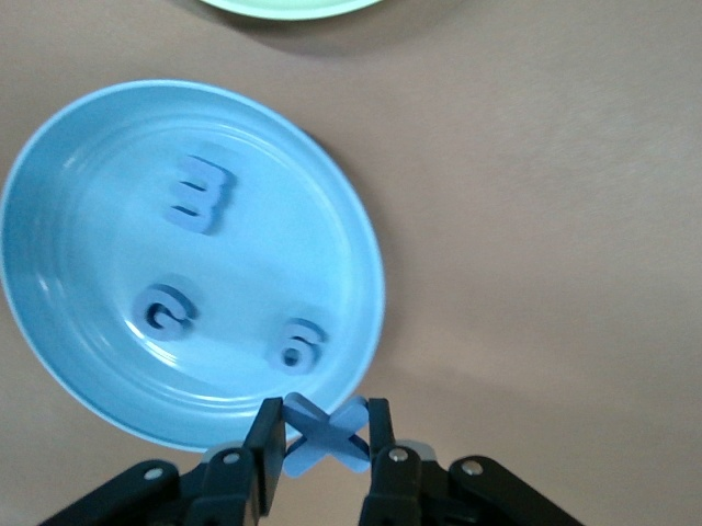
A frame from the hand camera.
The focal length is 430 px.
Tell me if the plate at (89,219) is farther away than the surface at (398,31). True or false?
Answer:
True.
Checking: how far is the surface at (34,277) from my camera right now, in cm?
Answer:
~22.7 cm.
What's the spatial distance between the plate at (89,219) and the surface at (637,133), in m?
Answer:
~0.281 m.
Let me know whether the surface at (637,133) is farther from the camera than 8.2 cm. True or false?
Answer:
True.
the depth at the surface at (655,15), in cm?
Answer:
~18.5 cm.
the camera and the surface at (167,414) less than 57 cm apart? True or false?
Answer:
True.
